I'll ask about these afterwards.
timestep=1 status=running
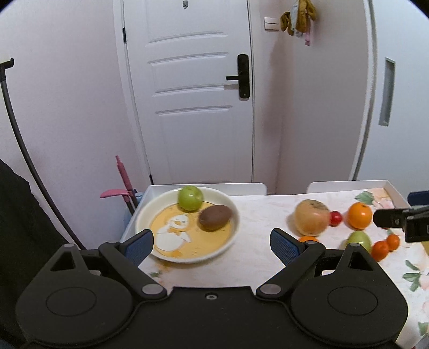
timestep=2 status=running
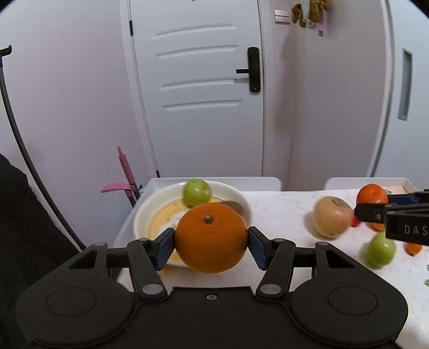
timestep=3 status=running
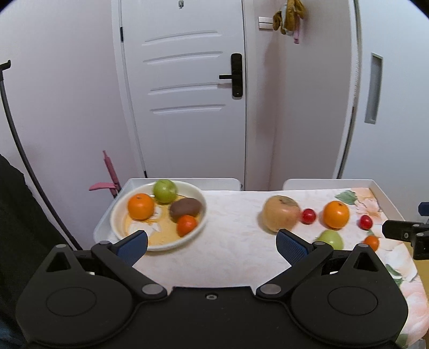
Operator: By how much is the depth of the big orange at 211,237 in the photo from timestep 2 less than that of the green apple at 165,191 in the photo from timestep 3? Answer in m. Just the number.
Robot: 0.291
